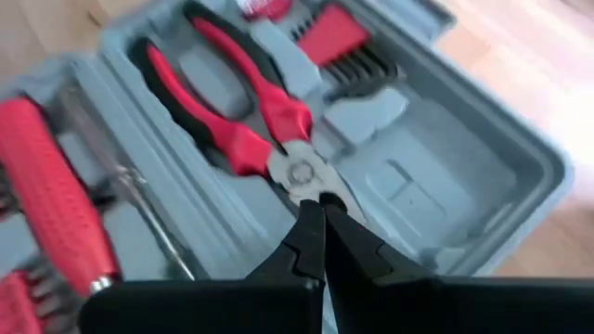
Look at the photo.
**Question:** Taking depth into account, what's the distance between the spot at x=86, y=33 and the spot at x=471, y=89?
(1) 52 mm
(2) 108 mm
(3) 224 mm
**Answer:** 3

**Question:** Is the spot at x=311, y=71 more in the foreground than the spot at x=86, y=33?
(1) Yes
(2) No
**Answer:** 1

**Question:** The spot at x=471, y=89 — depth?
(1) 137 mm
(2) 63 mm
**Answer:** 1

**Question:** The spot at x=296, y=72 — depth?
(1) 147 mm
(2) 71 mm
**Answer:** 1

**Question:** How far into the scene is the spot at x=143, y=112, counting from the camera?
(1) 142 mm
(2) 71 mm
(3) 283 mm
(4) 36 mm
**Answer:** 1

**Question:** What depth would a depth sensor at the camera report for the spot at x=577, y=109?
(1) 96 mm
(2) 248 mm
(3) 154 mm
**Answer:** 3

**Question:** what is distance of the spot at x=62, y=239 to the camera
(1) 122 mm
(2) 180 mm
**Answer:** 1

